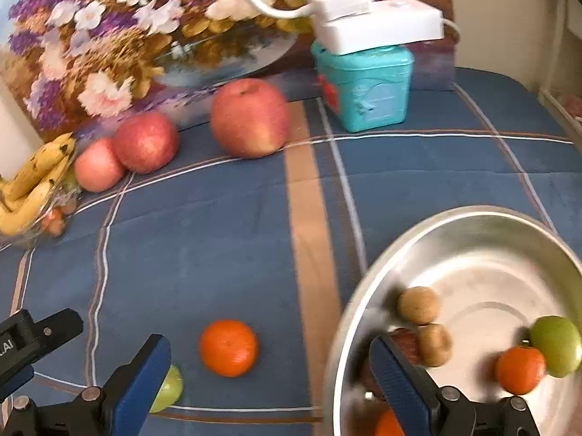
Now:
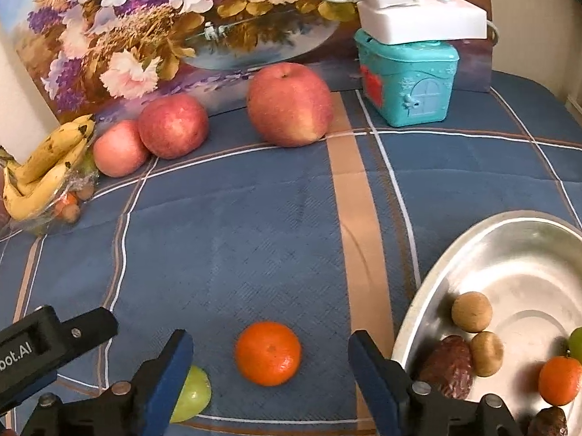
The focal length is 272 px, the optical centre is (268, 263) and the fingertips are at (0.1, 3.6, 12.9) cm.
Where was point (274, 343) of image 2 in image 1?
[231, 338]
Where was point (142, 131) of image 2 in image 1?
[118, 149]
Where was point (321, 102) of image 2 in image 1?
[277, 115]
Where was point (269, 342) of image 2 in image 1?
[227, 337]
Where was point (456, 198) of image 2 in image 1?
[409, 198]
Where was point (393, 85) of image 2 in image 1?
[346, 93]
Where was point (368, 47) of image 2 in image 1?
[321, 58]
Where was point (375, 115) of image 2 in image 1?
[333, 122]
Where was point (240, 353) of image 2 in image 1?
[203, 349]
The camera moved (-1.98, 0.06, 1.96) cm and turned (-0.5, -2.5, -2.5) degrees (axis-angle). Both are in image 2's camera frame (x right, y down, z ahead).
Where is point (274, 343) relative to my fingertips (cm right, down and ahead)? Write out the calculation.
Match in image 1: (231, 338)
Lens distortion: small
Corrected for the turn = (231, 338) rotated by (0.5, 2.5, 2.5) degrees = (240, 334)
Disparity in x = 240 - 274 = -34 px
Pixels from centre = 240 - 268 = -28 px
Depth = (focal length * move right - pixels from centre * move ahead) / disparity = (272 * (-1.98) - (-28) * 1.96) / (-34) = (-538.56 - (-54.88)) / (-34) = -483.68 / (-34) = 14.2 cm
Right of the camera = (x - centre x) * depth / focal length = (274 - 268) * 14.2 / 272 = 0.3 cm
Down from the camera = (y - centre y) * depth / focal length = (343 - 263) * 14.2 / 272 = 4.2 cm
From the fingertips = (right, down, depth) - fingertips = (0.3, 4.2, 14.2) - (0.1, 3.6, 12.9) = (0.2, 0.6, 1.3) cm
Is that point where the fingertips would close? maybe
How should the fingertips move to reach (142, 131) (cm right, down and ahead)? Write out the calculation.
Match in image 1: (118, 149)
Lens distortion: too large to triangulate
Depth by eye ≈ 23.9 cm
Right of the camera ≈ -13.2 cm
Down from the camera ≈ -13.8 cm
From the fingertips = (right, down, depth) - fingertips = (-13.2, -13.8, 23.9) - (0.1, 3.6, 12.9) = (-13.3, -17.4, 11.0) cm
Is that point where the fingertips would close? no
